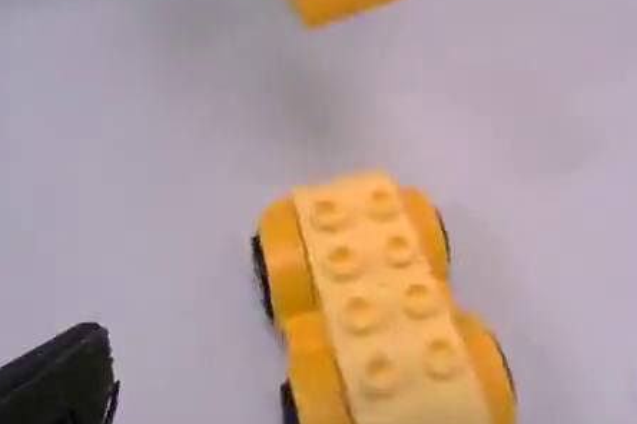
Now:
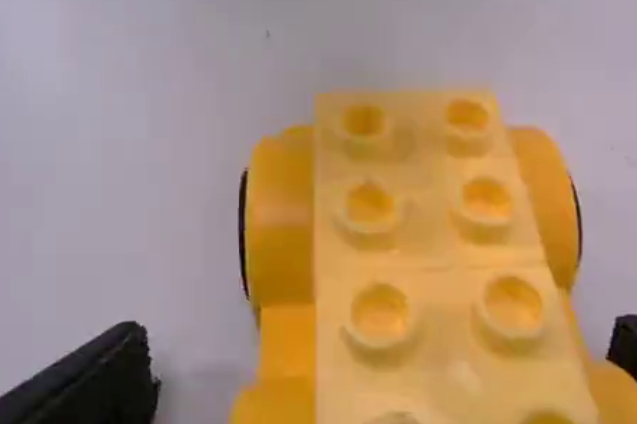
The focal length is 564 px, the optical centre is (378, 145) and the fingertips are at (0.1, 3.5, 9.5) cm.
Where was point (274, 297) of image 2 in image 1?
[294, 310]
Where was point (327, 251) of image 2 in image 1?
[324, 285]
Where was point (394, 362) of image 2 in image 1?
[369, 332]
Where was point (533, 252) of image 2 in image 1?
[424, 268]
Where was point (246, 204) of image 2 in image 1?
[264, 254]
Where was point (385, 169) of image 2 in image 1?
[345, 236]
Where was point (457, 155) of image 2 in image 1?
[380, 222]
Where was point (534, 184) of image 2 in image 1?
[417, 224]
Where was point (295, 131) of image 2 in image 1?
[282, 205]
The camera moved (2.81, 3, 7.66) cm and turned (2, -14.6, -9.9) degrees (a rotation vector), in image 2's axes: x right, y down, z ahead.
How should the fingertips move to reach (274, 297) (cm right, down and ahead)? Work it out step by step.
Same point in image 1: (294, 310)
Lens distortion: small
With the camera's turn undone = (294, 310) rotated by (-2, 14.6, 9.9) degrees = (409, 325)
Shift in x = 409 - 274 = 135 px
Pixels from centre = 409 - 378 = 31 px
Depth = (focal length * move right - pixels from centre * move ahead) / shift = (564 * 2.81 - 31 * 7.66) / 135 = (1584.84 - 237.46) / 135 = 1347.38 / 135 = 10.0 cm
Right of the camera = (x - centre x) * depth / focal length = (274 - 378) * 10.0 / 564 = -1.8 cm
Down from the camera = (y - centre y) * depth / focal length = (297 - 145) * 10.0 / 564 = 2.7 cm
Offset = (right, down, depth) - fingertips = (-1.8, 2.7, 10.0) - (0.1, 3.5, 9.5) = (-1.9, -0.8, 0.5) cm
Between the fingers? maybe
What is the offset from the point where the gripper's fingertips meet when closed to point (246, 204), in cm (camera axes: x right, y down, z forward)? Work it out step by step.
Same point in image 1: (264, 254)
Lens distortion: small
With the camera's turn undone = (264, 254) rotated by (-2, 14.6, 9.9) degrees = (390, 263)
Shift in x = 390 - 246 = 144 px
Pixels from centre = 390 - 378 = 12 px
Depth = (focal length * move right - pixels from centre * move ahead) / shift = (564 * 2.81 - 12 * 7.66) / 144 = (1584.84 - 91.92) / 144 = 1492.92 / 144 = 10.4 cm
Right of the camera = (x - centre x) * depth / focal length = (246 - 378) * 10.4 / 564 = -2.4 cm
Down from the camera = (y - centre y) * depth / focal length = (204 - 145) * 10.4 / 564 = 1.1 cm
Offset = (right, down, depth) - fingertips = (-2.4, 1.1, 10.4) - (0.1, 3.5, 9.5) = (-2.5, -2.4, 0.9) cm
Between the fingers? no
